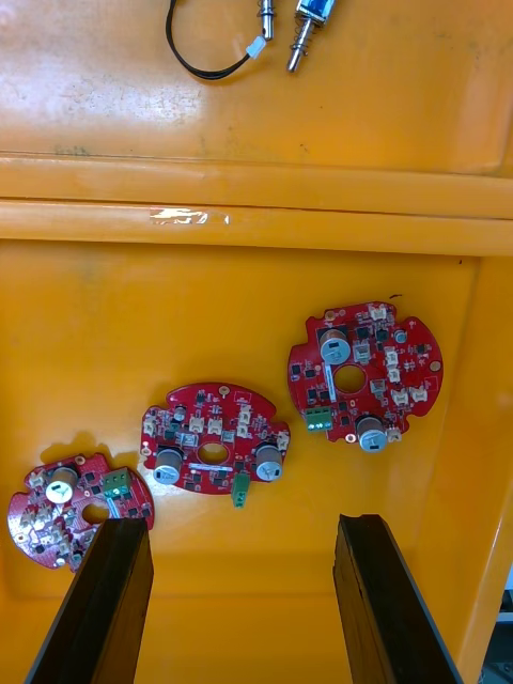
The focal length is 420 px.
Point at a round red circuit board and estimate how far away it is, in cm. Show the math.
Pixel: (235, 423)
Opposite edges: (141, 438), (289, 438)
Size in the image = 289 - 141 = 148 px
Actual size ~ 9.1 cm
Depth = focal length * actual size / size in the image = 420 * 9.1 / 148 = 25.8 cm
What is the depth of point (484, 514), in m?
0.238
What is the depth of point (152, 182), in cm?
16.1
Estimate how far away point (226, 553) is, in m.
0.308
